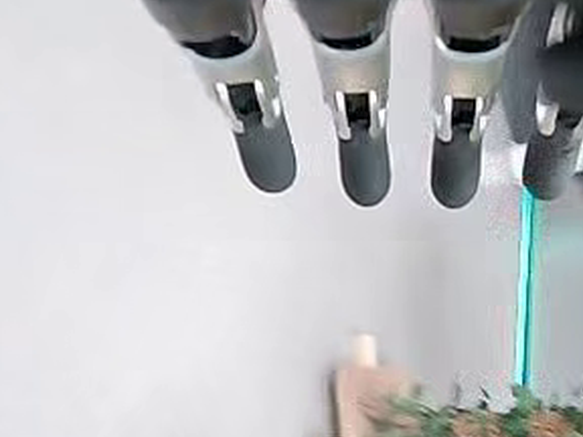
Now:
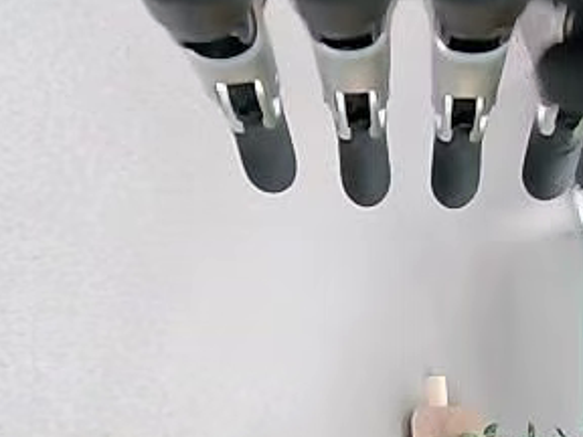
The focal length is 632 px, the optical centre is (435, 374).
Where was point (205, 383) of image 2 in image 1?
[103, 340]
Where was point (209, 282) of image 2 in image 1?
[107, 228]
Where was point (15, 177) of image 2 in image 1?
out of view
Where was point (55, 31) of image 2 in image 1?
out of view
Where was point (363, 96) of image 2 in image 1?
on the gripper
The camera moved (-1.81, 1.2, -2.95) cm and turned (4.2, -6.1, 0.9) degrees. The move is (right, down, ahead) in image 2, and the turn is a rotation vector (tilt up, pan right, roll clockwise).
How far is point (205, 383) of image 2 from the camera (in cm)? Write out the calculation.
In image 1: (103, 340)
Lens distortion: small
Corrected for the turn = (103, 340) rotated by (-4.2, 6.1, -0.9) degrees = (185, 391)
Disparity in x = 185 − 205 = -20 px
Pixels from centre = 185 − 435 = -250 px
Depth = (focal length × move right − pixels from centre × move ahead) ÷ disparity = (632 × (-1.81) − (-250) × (-2.95)) ÷ (-20) = (-1143.92 − 737.5) ÷ (-20) = -1881.42 ÷ (-20) = 94.1 cm
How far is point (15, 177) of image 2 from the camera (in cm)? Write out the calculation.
In image 1: out of view, so can't triangulate
Depth by eye ≈ 79.0 cm
